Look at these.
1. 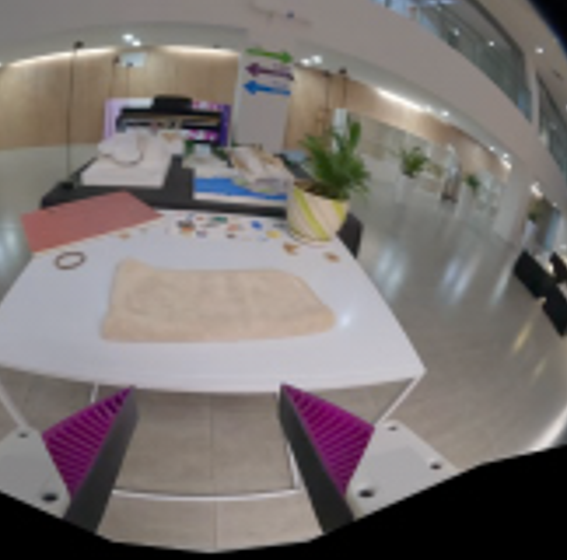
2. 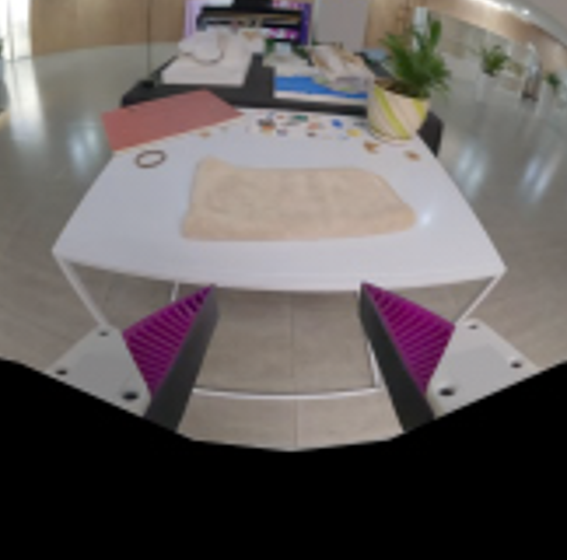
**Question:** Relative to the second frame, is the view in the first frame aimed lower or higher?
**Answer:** higher

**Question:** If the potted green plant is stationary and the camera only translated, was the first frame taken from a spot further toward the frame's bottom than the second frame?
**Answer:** no

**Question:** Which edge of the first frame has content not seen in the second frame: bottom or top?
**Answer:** top

